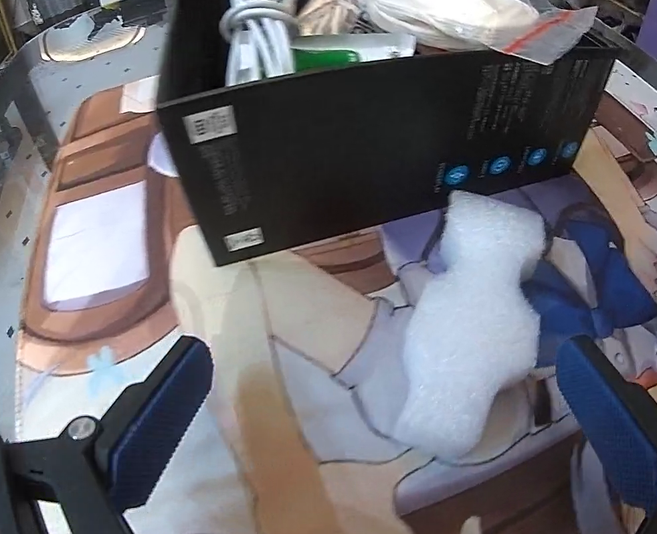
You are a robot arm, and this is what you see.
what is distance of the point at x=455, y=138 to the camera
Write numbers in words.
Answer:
Fourteen centimetres
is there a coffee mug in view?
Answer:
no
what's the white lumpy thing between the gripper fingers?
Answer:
looks like a piece of white foam
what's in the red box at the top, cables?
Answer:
the box is black, but yes, cables
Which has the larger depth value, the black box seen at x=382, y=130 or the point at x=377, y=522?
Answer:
The black box seen at x=382, y=130
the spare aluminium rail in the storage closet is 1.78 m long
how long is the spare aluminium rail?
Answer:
1.78 m
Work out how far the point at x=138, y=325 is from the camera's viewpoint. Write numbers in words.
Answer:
Fifteen centimetres
